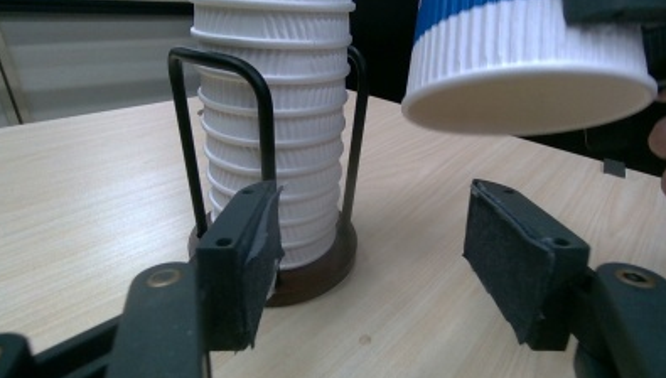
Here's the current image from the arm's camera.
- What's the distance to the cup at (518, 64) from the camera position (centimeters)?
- 9.9 cm.
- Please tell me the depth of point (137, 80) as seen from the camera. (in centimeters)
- 153.3 cm.
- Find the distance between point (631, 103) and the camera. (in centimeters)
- 11.5 cm.
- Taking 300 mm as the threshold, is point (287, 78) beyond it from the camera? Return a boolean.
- False
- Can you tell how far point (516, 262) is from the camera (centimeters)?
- 7.9 cm.
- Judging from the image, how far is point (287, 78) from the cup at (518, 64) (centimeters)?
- 9.3 cm.
